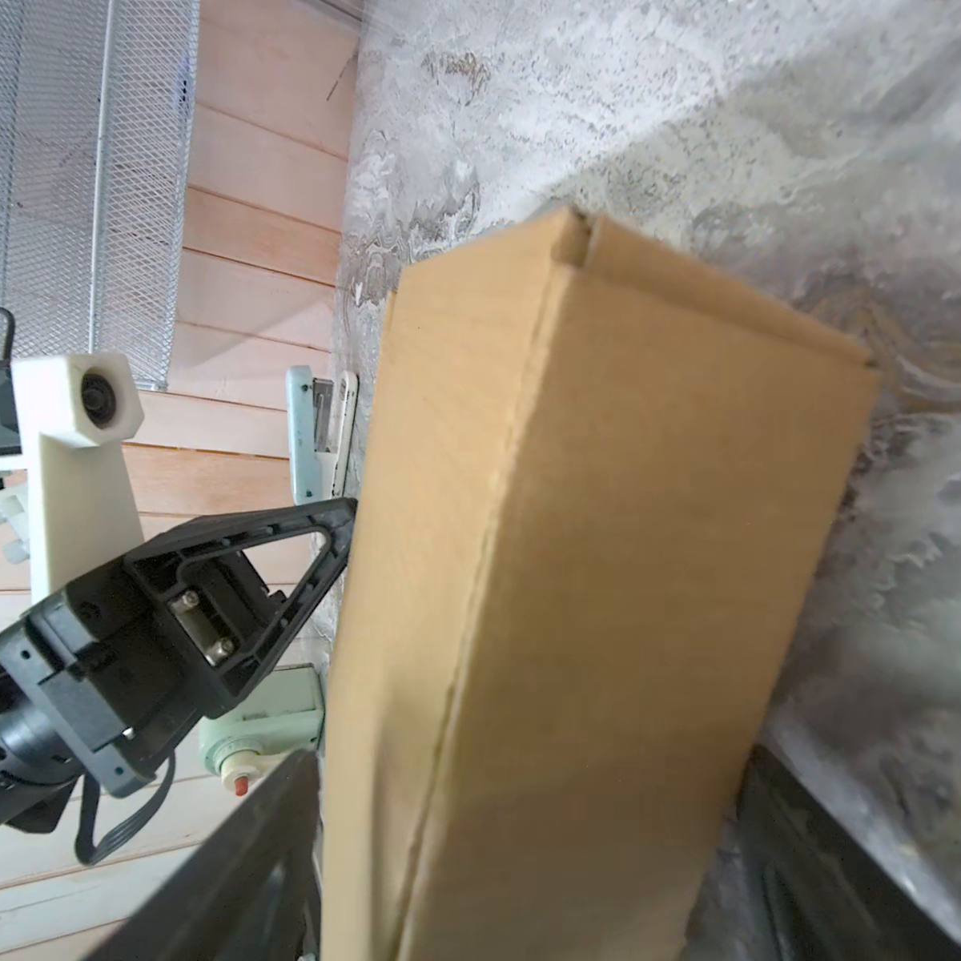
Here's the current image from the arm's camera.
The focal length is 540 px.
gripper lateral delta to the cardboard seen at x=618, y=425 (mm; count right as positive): 10
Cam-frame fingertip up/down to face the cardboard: up
